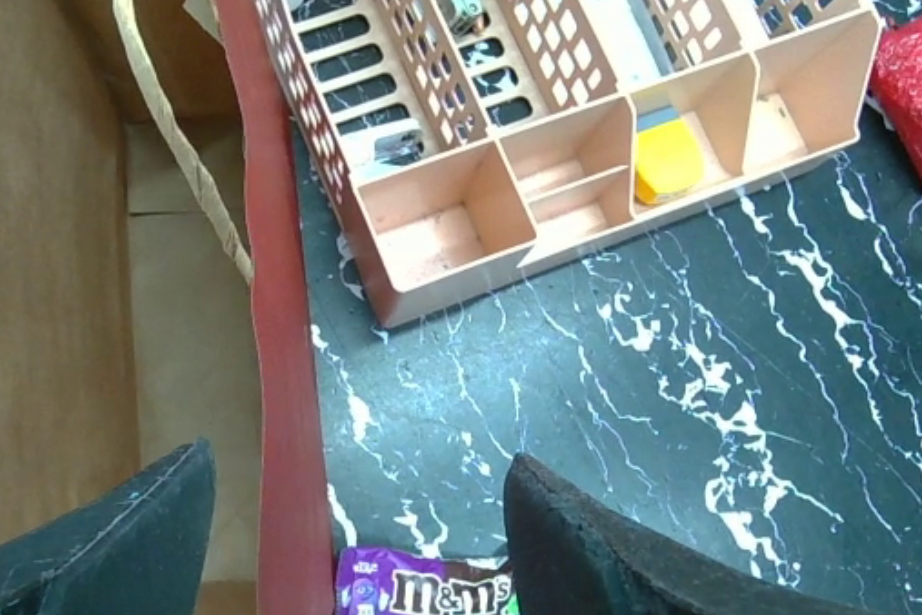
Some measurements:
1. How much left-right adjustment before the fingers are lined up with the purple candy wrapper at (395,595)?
right: 1.9cm
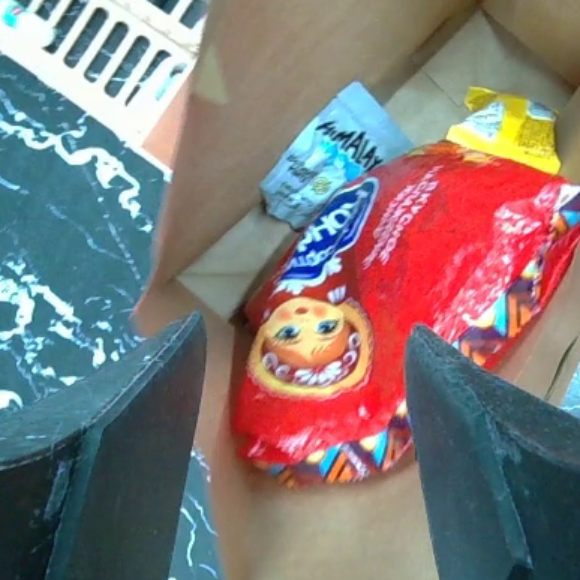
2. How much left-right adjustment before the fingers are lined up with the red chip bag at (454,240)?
right: 6.5cm
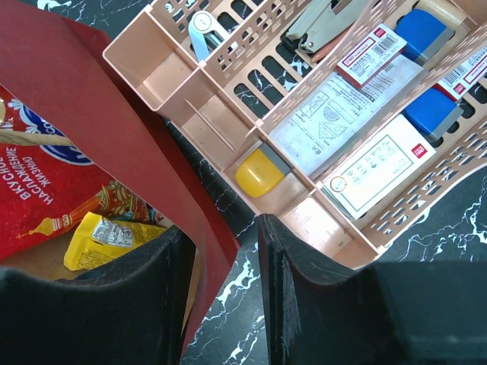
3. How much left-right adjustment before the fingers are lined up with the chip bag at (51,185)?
left: 15.9cm
